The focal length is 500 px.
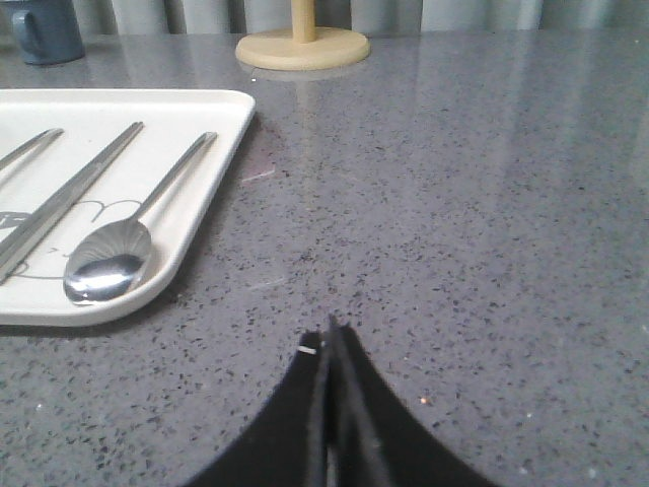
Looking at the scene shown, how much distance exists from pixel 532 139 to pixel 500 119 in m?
0.040

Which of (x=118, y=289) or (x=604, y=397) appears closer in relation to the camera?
(x=604, y=397)

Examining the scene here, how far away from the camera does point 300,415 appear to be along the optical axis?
7.9cm

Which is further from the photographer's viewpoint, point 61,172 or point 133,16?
point 133,16

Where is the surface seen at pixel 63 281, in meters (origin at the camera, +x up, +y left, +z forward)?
(-0.021, 0.111, 0.217)

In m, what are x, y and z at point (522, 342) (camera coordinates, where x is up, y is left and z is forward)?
(-0.042, -0.077, 0.192)

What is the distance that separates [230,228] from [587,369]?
17.3 cm

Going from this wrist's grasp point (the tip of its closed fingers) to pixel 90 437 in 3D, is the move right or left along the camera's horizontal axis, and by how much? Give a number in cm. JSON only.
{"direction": "left", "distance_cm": 7.7}

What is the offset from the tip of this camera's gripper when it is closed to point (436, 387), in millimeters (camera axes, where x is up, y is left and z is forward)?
(-22, -37, 59)

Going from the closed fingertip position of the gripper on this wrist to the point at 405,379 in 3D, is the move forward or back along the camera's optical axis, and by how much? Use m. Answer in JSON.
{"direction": "forward", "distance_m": 0.062}

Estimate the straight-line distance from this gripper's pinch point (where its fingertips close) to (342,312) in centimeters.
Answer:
9.1

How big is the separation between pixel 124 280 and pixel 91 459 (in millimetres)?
80

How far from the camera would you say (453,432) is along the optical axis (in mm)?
160

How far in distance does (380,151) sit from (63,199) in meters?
0.196

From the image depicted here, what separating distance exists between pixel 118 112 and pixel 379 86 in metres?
0.225

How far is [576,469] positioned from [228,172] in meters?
0.241

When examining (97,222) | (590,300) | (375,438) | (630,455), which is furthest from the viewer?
(97,222)

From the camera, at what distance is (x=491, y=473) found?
0.490ft

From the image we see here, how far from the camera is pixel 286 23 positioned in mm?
653

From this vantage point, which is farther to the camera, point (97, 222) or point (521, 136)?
point (521, 136)

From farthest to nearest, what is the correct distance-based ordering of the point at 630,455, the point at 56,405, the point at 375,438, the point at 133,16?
the point at 133,16 > the point at 56,405 > the point at 630,455 > the point at 375,438

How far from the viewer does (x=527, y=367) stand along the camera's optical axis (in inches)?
7.15

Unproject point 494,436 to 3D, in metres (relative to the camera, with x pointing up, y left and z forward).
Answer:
(-0.065, -0.055, 0.159)

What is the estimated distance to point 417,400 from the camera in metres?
0.171

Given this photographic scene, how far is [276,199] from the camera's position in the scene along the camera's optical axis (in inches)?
11.30

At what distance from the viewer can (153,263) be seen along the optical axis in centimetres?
23.7

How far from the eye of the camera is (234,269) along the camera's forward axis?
0.767ft
